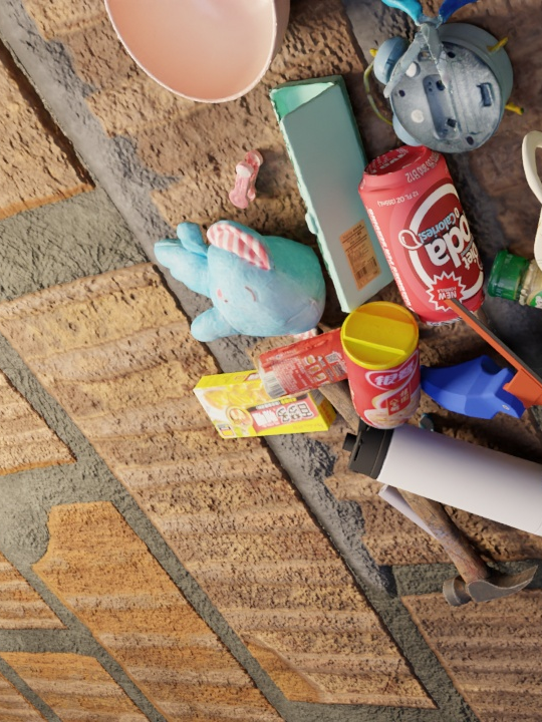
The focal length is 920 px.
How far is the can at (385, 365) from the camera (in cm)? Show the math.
Opposite edges: (379, 301), (383, 429)
True span ≈ 11.7 cm
Span in pixels = √((383 - 379)² + (429 - 301)²) = 128 px
Distance from the camera = focal length × true span / span in pixels = 920 × 11.7 / 128 = 84.1 cm
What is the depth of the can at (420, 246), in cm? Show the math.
Opposite edges: (391, 149), (454, 320)
True span ≈ 15.4 cm
Span in pixels = √((454 - 391)² + (320 - 149)²) = 182 px
Distance from the camera = focal length × true span / span in pixels = 920 × 15.4 / 182 = 77.8 cm
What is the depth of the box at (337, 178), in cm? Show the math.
Opposite edges: (303, 79), (367, 301)
True span ≈ 19.6 cm
Span in pixels = √((367 - 303)² + (301 - 79)²) = 231 px
Distance from the camera = focal length × true span / span in pixels = 920 × 19.6 / 231 = 78.1 cm
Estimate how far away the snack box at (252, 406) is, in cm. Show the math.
Opposite edges: (203, 408), (325, 398)
True span ≈ 13.6 cm
Span in pixels = √((325 - 203)² + (408 - 398)²) = 122 px
Distance from the camera = focal length × true span / span in pixels = 920 × 13.6 / 122 = 102.6 cm
